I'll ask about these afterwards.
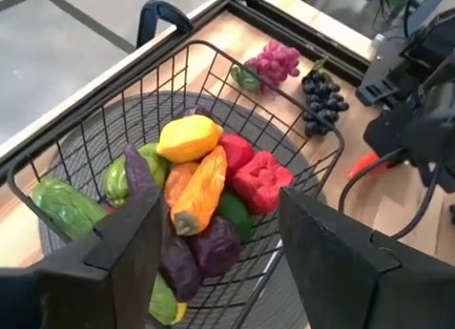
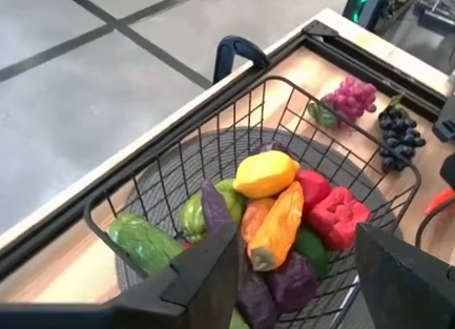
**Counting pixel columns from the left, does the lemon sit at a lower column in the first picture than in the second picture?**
Yes

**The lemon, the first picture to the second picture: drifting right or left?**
Right

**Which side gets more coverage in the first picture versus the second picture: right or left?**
Right

